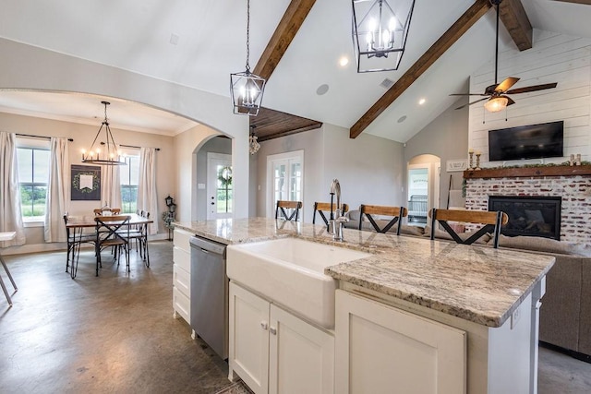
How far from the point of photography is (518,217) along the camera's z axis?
5055 mm

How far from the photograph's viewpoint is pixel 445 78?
562 centimetres

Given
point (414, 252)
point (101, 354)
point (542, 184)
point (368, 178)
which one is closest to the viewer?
point (414, 252)

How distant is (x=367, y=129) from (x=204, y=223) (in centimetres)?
481

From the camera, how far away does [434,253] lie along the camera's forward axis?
146 cm

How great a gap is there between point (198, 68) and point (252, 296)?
3.16m

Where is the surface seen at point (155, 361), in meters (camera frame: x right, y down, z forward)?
(-1.08, 1.27, 2.06)

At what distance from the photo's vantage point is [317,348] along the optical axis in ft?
3.98

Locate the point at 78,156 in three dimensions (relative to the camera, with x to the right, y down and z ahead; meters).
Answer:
(-4.66, -0.87, 5.73)

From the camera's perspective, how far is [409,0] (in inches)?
143

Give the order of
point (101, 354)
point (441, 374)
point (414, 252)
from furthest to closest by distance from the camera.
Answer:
point (101, 354)
point (414, 252)
point (441, 374)

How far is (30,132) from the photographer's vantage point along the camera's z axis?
525 cm

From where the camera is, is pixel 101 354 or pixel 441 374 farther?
pixel 101 354

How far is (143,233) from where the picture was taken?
507 cm

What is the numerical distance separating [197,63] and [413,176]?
20.4ft

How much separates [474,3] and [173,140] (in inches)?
267

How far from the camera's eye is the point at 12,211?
506 centimetres

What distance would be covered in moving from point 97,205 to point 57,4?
4630mm

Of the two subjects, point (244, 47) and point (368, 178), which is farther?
point (368, 178)

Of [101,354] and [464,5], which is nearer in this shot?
[101,354]

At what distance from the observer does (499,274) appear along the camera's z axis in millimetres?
1090

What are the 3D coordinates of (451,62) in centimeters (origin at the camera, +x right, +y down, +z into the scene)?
(304, -263, 522)

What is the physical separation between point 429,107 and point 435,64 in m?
1.38
